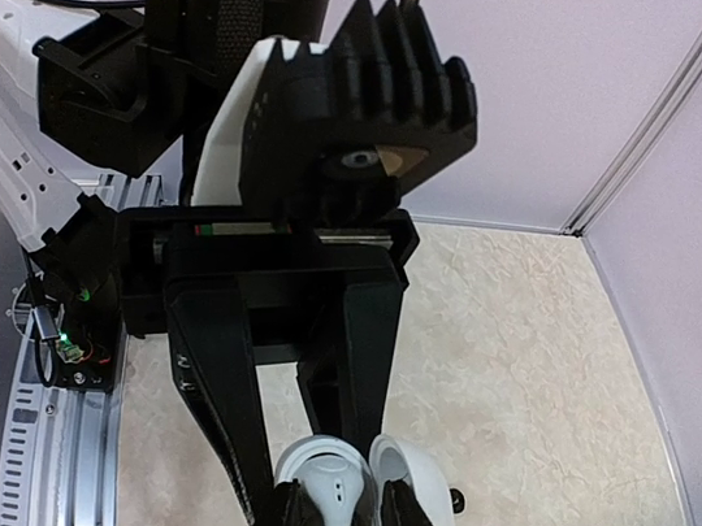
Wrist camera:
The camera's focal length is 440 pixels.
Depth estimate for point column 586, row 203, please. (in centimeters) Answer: 73.1 cm
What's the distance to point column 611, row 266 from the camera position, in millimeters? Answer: 696 mm
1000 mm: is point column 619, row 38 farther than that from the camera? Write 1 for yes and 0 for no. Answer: 0
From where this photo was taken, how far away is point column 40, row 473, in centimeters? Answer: 31.7 cm
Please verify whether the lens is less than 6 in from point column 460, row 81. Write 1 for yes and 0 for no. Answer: 1
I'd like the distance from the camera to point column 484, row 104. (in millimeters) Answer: 550 mm
